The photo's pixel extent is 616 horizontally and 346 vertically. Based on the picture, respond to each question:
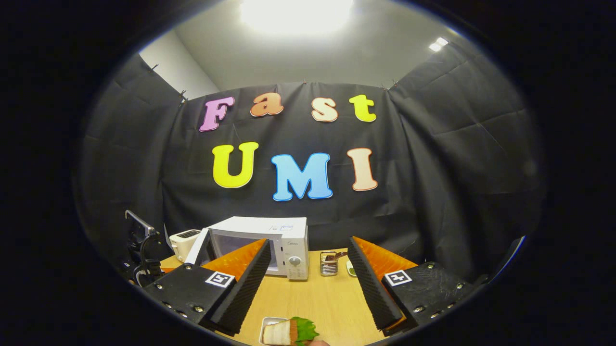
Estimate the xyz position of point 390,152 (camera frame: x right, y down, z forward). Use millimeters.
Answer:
(547, -185, 935)

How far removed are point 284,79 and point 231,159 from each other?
78.81 inches

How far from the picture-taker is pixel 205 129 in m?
0.880

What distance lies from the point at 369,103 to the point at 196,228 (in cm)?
162.9

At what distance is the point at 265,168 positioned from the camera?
0.889 m

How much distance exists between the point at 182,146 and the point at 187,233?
71.4 cm

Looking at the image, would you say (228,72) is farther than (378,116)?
Yes

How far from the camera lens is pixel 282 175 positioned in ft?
2.932

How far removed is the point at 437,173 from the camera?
657 mm

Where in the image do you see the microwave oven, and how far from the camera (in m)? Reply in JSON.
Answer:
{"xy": [296, 251], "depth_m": 0.475}

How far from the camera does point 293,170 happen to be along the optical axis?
904 mm

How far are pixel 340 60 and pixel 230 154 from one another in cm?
197.5

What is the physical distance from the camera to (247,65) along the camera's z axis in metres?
1.575

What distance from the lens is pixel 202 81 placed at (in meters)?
1.469

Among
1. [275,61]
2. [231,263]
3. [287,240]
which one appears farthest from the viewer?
[275,61]

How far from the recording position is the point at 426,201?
71.7cm

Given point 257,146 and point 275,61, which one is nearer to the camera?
point 257,146

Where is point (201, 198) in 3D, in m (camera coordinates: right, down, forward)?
(-0.697, 0.166, 0.815)
